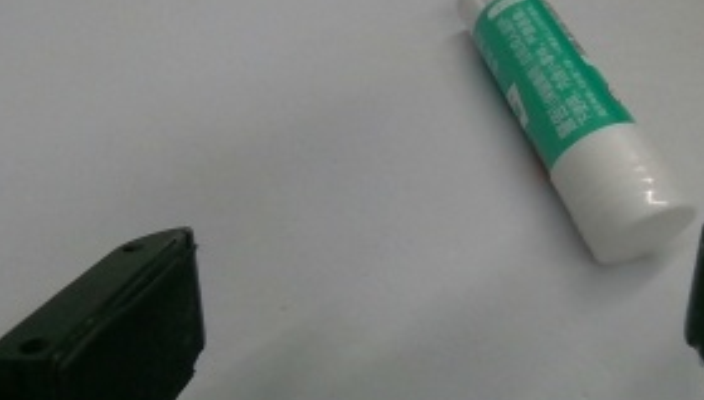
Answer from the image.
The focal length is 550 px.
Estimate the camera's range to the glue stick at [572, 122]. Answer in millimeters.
134
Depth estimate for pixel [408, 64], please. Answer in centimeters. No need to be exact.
18
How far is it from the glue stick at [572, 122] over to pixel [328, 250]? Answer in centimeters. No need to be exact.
7
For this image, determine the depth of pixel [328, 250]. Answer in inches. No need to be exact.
6
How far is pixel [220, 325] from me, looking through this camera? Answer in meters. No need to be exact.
0.13
